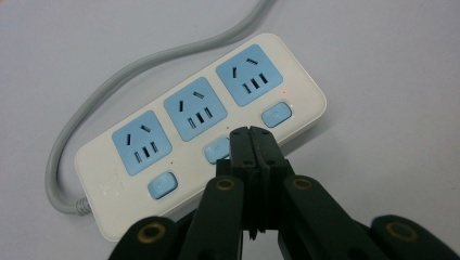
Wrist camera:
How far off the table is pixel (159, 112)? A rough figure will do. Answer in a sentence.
Pixel (159, 112) is 3cm above the table.

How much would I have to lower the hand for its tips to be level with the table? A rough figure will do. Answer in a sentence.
To bring its tips level with the table, the hand must descend 6cm.

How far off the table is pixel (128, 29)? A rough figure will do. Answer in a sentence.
Relative to the table, the height of pixel (128, 29) is 0cm.

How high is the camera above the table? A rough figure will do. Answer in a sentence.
The camera is 17cm above the table.

